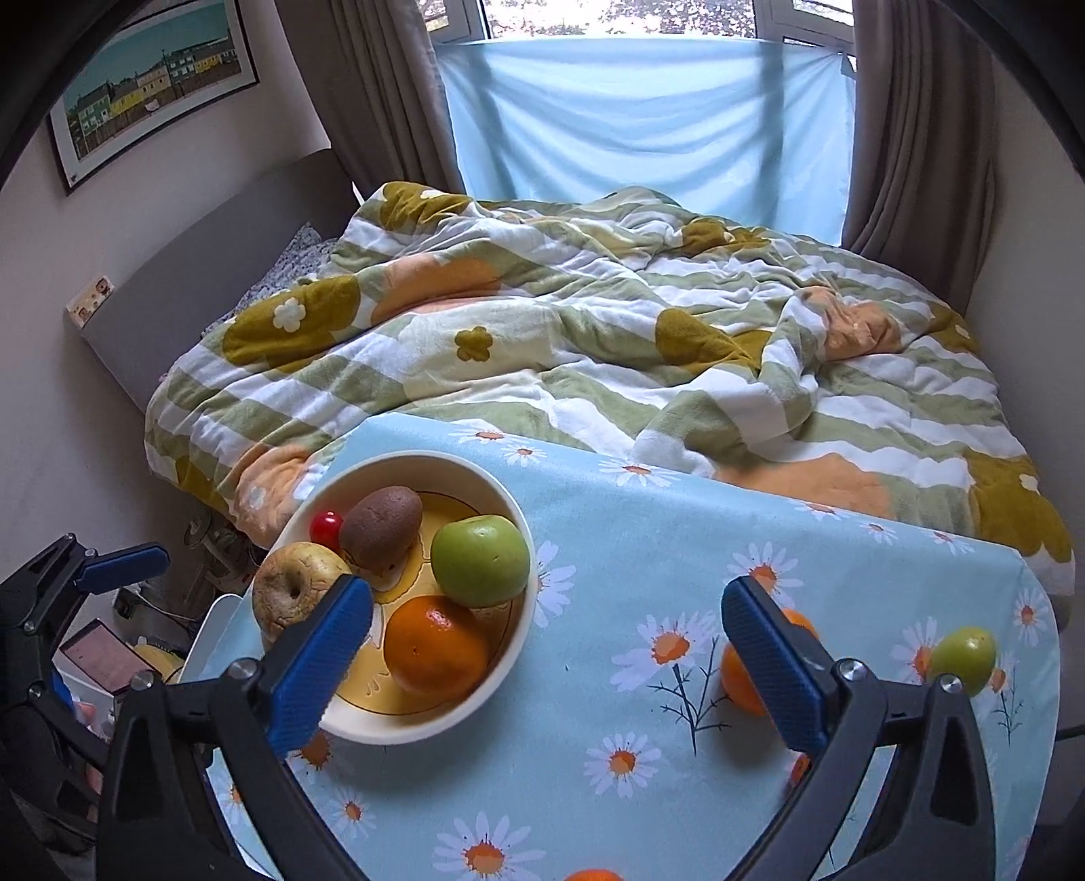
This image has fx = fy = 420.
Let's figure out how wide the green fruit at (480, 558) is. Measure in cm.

5.0

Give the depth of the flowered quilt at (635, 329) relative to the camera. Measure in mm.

616

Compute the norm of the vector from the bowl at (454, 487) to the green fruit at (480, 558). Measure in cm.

10.1

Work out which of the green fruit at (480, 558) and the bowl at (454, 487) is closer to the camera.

green fruit

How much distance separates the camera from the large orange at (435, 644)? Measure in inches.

7.4

